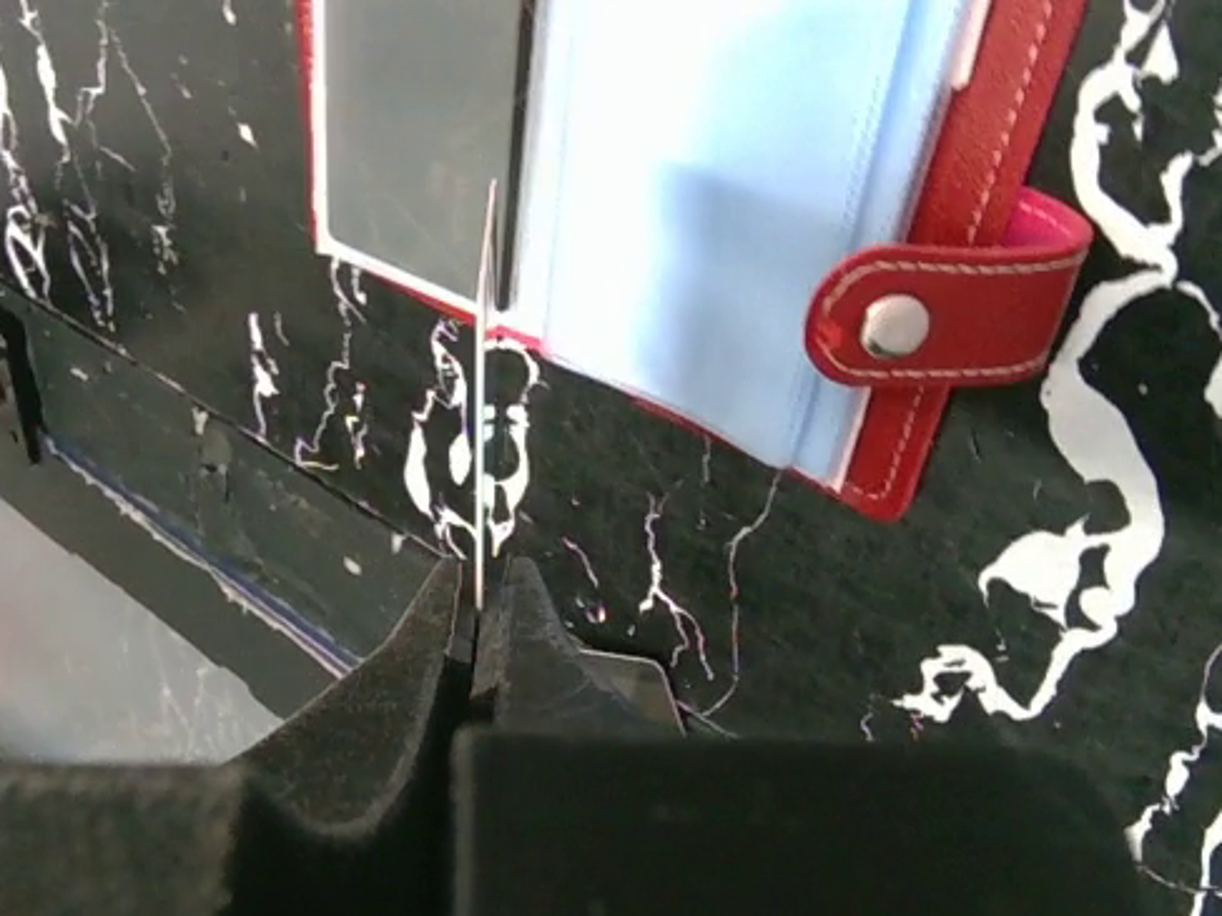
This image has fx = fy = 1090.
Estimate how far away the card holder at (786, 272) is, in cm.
19.4
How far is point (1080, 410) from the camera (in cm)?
17.0
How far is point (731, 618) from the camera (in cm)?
23.7
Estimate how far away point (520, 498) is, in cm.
26.6
